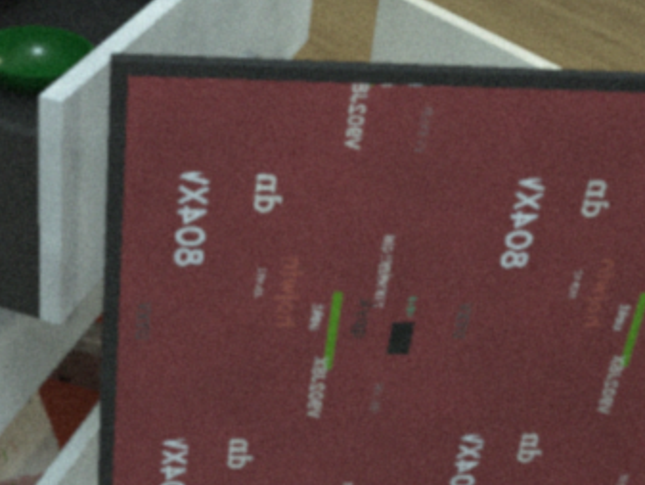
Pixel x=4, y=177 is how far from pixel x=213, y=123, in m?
0.109 metres

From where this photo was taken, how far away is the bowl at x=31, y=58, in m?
0.940 metres

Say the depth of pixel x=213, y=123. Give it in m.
0.670 metres

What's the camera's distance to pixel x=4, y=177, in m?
0.664 metres

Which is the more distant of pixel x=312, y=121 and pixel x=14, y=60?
pixel x=14, y=60

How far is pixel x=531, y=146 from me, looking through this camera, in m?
0.708 metres

